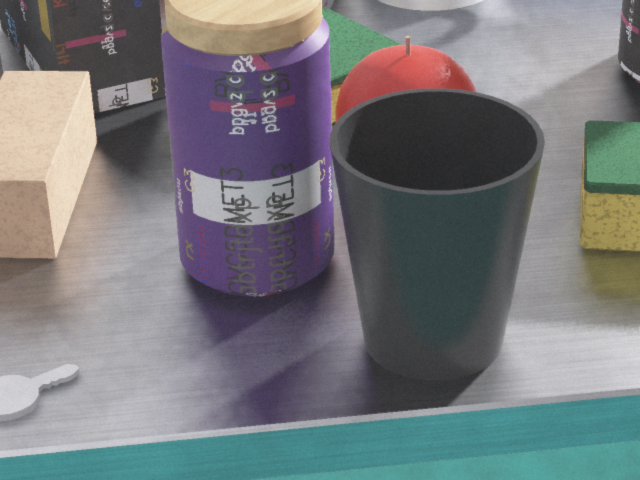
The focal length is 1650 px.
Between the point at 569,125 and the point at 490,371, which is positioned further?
the point at 569,125

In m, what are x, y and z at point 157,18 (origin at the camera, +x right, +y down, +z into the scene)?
(-0.091, -0.124, 0.920)

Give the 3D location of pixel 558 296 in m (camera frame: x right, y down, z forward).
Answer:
(0.112, 0.026, 0.773)

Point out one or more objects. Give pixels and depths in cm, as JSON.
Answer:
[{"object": "box", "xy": [42, 157], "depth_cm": 80.5}]

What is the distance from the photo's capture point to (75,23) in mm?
901

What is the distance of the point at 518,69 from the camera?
3.171ft

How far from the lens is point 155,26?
922mm

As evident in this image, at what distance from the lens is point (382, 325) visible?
713mm

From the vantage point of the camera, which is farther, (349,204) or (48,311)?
(48,311)

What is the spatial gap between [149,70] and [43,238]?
167 mm

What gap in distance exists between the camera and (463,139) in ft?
2.41

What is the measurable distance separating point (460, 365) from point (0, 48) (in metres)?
0.42

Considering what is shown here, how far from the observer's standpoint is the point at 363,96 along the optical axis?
0.82 meters

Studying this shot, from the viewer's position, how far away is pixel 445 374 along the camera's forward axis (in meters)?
0.72

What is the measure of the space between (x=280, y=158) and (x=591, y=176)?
0.16m

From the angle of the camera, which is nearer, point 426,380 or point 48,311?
point 426,380

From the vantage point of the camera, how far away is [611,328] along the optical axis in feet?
2.46

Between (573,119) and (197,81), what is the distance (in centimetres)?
27.7
